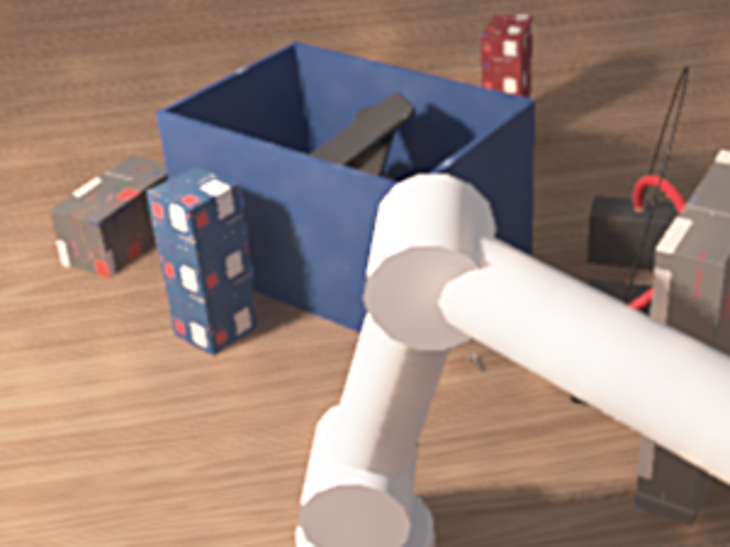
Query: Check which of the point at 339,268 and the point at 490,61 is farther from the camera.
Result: The point at 490,61
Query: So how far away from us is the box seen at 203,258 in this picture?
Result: 1.23 metres
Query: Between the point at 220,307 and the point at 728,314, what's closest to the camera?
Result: The point at 728,314
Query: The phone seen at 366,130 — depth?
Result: 1.34 metres
